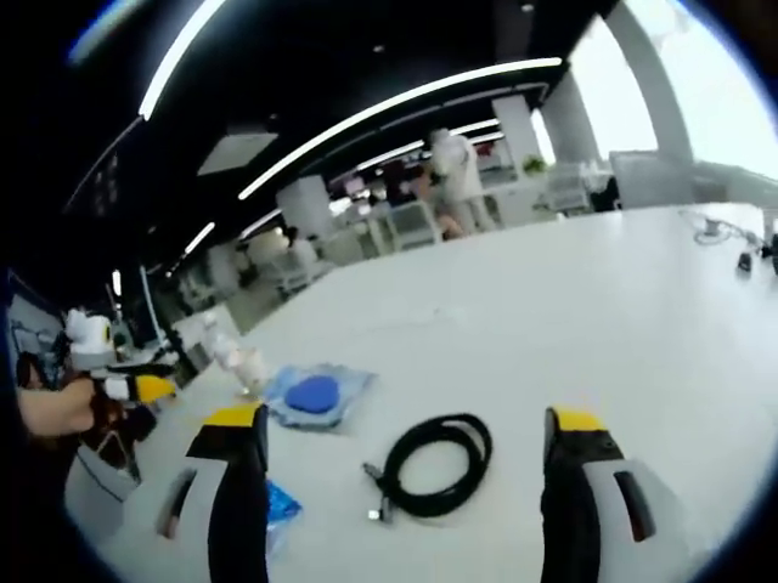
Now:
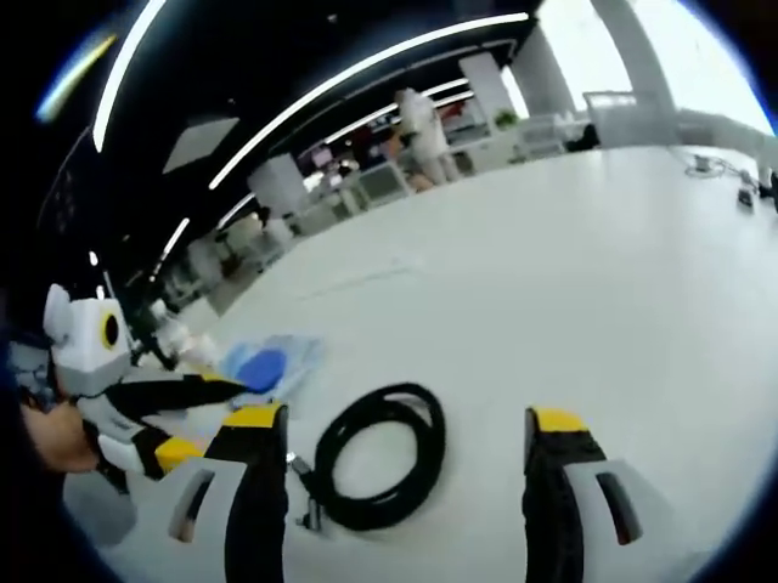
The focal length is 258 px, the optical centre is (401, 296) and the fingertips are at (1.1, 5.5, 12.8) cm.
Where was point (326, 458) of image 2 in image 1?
[393, 466]
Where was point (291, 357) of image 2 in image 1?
[343, 385]
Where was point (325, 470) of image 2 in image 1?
[392, 475]
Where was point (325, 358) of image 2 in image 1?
[380, 389]
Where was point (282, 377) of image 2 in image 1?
[338, 402]
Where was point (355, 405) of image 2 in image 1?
[417, 427]
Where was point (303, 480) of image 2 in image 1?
[377, 482]
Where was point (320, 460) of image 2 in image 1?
[389, 468]
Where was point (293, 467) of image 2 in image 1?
[367, 472]
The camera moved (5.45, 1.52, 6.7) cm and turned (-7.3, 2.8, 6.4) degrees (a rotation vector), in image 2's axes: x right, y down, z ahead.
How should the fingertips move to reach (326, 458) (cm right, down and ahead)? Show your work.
Same point in image 1: (393, 466)
Lens distortion: too large to triangulate
Depth by eye ≈ 15.5 cm
Right of the camera ≈ -5.5 cm
Down from the camera ≈ 11.8 cm
From the fingertips = (right, down, depth) - fingertips = (-5.5, 11.8, 15.5) - (1.1, 5.5, 12.8) = (-6.6, 6.3, 2.7) cm
Between the fingers? no
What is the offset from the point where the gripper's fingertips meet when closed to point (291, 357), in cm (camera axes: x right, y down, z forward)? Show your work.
Same point in image 1: (343, 385)
Lens distortion: too large to triangulate
Depth by eye ≈ 29.3 cm
Right of the camera ≈ -13.7 cm
Down from the camera ≈ 7.6 cm
From the fingertips = (right, down, depth) - fingertips = (-13.7, 7.6, 29.3) - (1.1, 5.5, 12.8) = (-14.8, 2.1, 16.5) cm
Between the fingers? no
